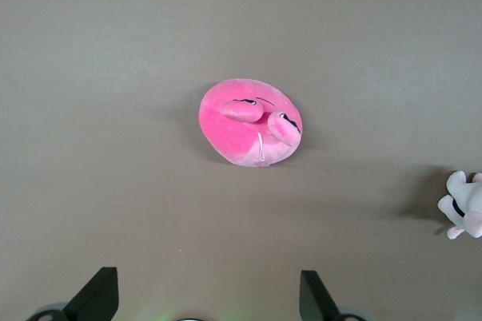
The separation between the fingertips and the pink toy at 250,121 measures 326 mm.
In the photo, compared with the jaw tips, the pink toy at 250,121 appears higher.
